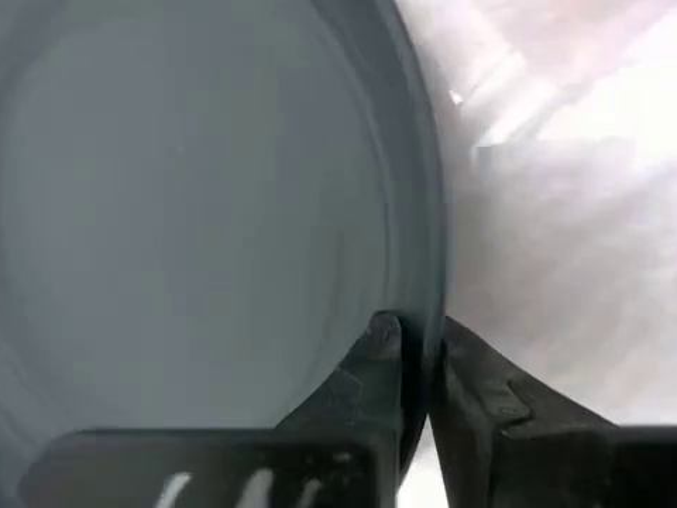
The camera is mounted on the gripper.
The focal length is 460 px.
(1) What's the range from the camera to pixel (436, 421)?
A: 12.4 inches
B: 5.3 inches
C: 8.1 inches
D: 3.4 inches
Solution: D
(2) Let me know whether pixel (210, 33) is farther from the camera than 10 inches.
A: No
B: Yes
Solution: A
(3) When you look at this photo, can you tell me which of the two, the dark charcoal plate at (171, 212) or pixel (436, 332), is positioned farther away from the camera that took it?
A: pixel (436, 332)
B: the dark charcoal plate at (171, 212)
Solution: B
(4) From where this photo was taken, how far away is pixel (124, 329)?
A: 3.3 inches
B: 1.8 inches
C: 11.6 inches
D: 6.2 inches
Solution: D
